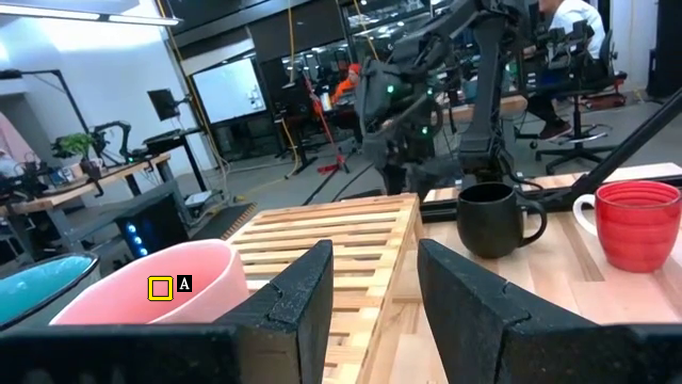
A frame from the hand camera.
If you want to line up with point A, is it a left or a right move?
Left.
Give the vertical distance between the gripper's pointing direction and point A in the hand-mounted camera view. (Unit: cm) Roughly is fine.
Jog 7 centimeters down.
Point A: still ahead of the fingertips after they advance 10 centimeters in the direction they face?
No
